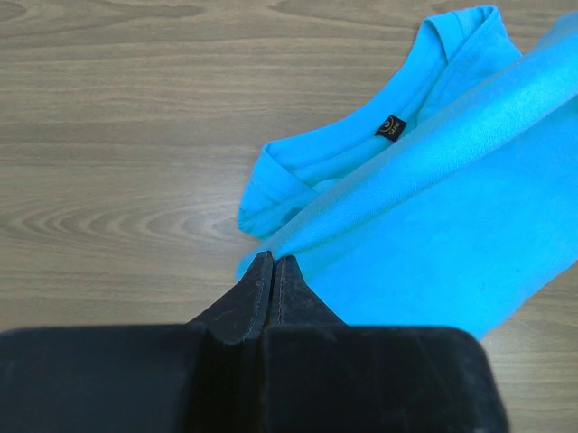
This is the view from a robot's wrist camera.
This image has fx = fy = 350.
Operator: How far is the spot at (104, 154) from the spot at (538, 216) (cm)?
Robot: 31.4
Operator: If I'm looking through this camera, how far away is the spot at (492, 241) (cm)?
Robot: 23.8
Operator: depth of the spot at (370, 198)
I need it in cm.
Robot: 14.3
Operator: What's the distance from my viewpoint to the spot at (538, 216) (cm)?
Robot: 23.6
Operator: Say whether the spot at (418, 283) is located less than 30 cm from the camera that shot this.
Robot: Yes
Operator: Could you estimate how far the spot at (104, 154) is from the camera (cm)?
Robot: 26.6
